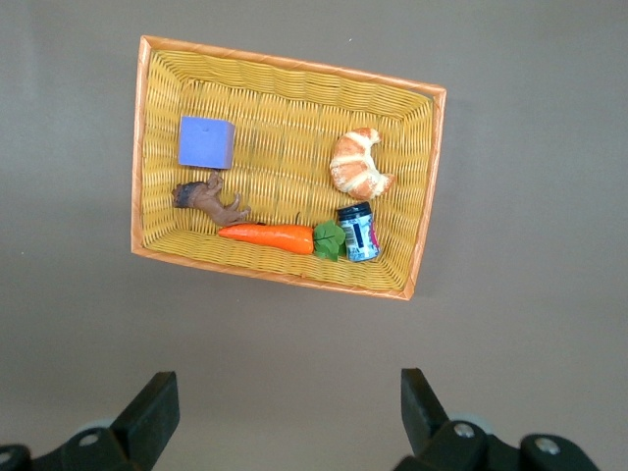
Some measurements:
I need the width of the yellow basket. No need to be exact.
Answer:
40 cm
Tell me how far into the scene the yellow basket sits, measured from the camera. No need to be exact.
Answer:
55 cm
